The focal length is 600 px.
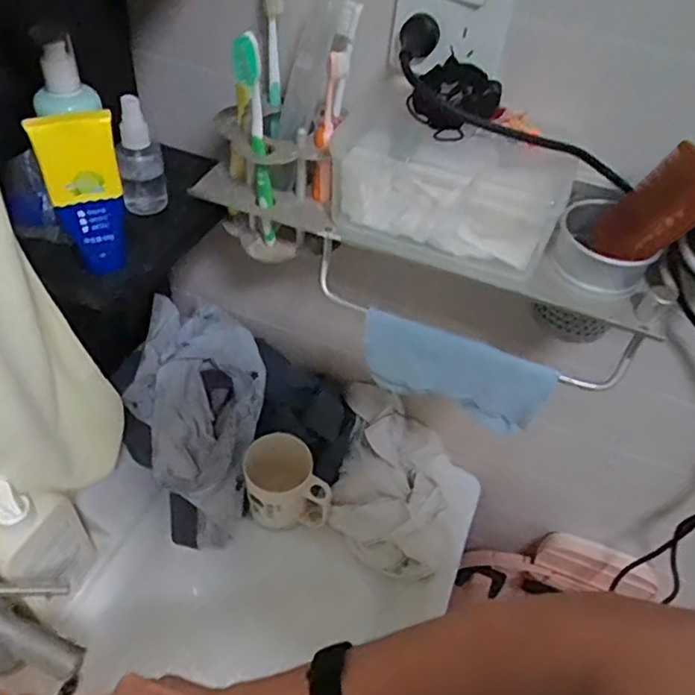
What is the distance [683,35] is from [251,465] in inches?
25.26

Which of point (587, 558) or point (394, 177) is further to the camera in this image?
point (587, 558)

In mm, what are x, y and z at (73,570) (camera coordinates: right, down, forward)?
(-301, 245, 656)

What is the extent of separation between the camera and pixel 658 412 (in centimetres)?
61.4

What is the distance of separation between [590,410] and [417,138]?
0.358 metres

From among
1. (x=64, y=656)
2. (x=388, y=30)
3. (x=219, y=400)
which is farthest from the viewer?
(x=219, y=400)

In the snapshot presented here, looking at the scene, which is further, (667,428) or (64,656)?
(667,428)

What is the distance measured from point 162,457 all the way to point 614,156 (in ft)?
1.865

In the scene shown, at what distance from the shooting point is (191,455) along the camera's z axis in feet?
2.270

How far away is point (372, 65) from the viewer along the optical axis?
1.593 feet

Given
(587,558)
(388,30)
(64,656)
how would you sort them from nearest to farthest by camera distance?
(388,30), (64,656), (587,558)

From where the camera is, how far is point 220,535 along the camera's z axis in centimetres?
72.8

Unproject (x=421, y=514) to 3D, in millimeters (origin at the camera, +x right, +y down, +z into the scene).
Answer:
(87, 195, 696)

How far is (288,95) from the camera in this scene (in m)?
0.500

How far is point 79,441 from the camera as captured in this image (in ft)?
1.942

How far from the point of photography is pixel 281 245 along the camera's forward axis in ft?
1.762

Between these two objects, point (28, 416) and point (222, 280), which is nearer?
point (28, 416)

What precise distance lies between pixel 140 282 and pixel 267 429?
0.238 metres

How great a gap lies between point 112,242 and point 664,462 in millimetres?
602

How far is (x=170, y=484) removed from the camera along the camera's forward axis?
27.27 inches

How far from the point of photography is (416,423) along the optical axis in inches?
30.37

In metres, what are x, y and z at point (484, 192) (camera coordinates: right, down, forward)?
(0.105, -0.119, 0.457)

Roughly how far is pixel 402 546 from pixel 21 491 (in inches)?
15.81
